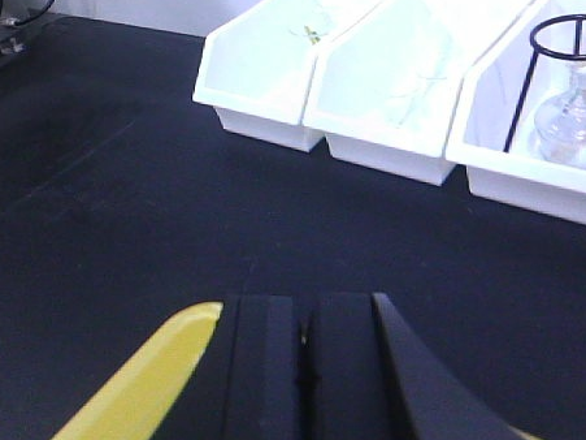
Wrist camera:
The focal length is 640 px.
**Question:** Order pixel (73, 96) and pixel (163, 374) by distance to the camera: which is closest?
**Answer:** pixel (163, 374)

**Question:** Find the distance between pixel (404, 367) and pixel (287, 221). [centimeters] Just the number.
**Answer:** 52.5

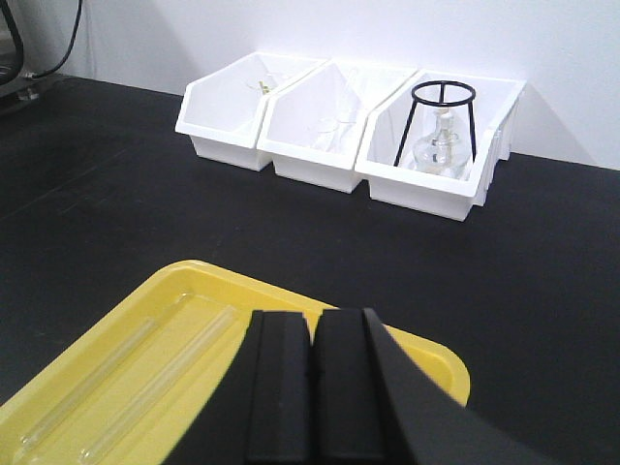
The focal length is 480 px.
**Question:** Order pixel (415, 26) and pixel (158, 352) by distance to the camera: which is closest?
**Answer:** pixel (158, 352)

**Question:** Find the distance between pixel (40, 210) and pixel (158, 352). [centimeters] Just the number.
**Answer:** 36.2

